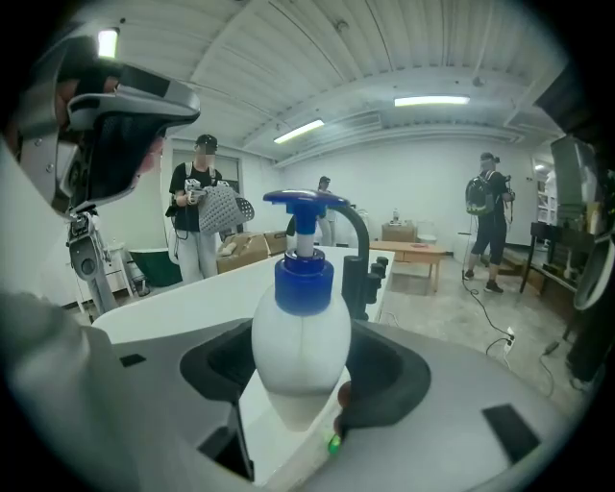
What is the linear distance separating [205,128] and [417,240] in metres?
4.742

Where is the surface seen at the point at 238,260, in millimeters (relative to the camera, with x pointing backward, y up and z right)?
(-1652, -155, -799)

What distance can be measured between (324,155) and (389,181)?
6.008 feet

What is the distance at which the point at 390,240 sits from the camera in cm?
241.6

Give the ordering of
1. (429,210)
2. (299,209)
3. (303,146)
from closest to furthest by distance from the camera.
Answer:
1. (299,209)
2. (429,210)
3. (303,146)

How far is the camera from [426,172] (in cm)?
226.4

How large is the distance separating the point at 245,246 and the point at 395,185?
125.44 inches

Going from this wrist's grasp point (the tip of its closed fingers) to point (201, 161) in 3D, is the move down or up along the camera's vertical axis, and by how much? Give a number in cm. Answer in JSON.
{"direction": "up", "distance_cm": 78.8}

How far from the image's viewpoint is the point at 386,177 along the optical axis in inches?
109.12

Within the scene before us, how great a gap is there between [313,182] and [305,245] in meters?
4.215

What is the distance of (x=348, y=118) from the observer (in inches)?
84.58

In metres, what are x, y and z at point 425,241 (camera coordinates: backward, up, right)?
(-2.163, 0.115, 2.163)

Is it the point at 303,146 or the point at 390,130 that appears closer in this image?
the point at 390,130

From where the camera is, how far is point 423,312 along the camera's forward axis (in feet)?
3.363

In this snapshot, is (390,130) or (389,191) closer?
(390,130)

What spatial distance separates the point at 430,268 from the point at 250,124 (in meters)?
4.120

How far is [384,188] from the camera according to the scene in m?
2.862

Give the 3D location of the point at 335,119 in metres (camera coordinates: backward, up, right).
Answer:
(-2.121, 2.374, 0.569)

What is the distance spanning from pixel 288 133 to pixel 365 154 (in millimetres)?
1801

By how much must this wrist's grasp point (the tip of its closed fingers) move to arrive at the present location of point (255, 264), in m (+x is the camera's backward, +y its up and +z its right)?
(-0.763, -0.051, -0.304)

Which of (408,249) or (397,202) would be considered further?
(397,202)

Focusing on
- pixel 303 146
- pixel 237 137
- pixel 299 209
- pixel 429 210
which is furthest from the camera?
pixel 303 146

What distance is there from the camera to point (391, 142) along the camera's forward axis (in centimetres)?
248.9

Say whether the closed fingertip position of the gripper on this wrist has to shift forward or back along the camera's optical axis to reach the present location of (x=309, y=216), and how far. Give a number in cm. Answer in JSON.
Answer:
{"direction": "back", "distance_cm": 3.6}

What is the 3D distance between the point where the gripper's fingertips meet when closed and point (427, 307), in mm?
1615

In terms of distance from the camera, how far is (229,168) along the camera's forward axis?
3.196 m

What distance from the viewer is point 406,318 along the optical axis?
1013 mm
